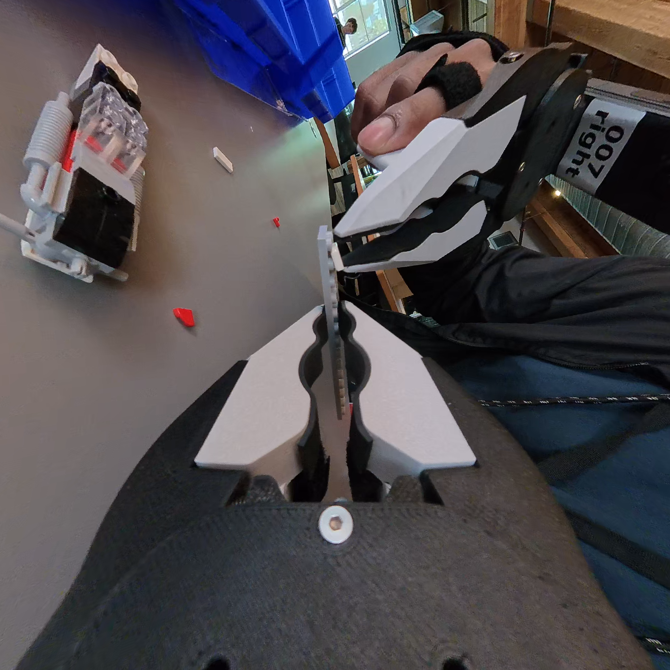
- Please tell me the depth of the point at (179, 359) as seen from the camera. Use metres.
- 0.122 metres from the camera.
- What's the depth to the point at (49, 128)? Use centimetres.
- The camera is 8.5 centimetres from the point at (49, 128).
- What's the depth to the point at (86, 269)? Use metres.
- The camera is 0.080 metres from the point at (86, 269).
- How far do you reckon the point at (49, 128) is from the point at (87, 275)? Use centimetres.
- Looks like 4.7 centimetres.
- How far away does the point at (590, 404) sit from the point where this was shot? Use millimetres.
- Estimated at 240 millimetres.
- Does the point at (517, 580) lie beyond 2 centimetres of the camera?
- yes
